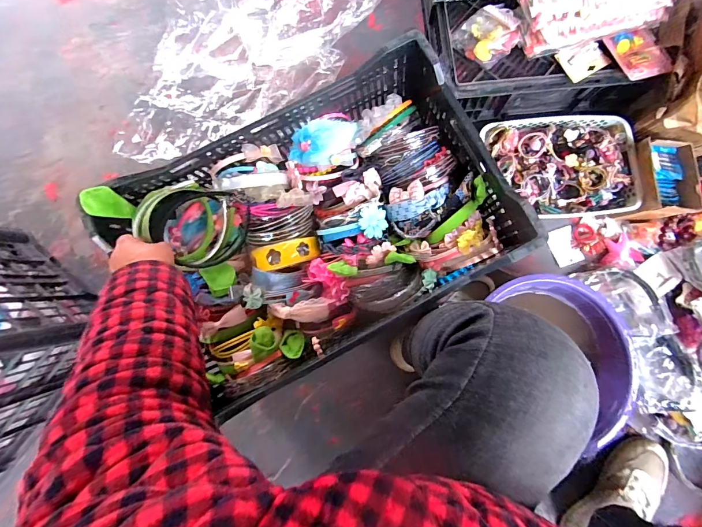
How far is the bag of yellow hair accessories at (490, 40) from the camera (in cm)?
63.1
